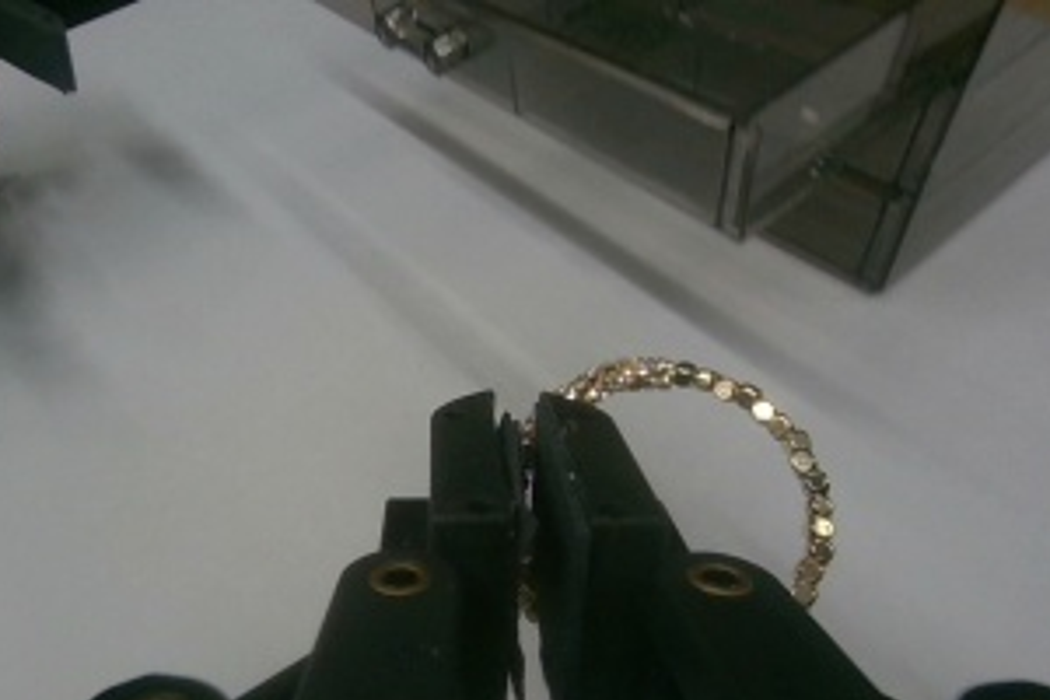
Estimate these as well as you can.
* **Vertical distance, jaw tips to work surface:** 9.7 centimetres
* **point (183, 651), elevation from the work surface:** 0.0 centimetres
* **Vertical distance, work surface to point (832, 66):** 9.6 centimetres
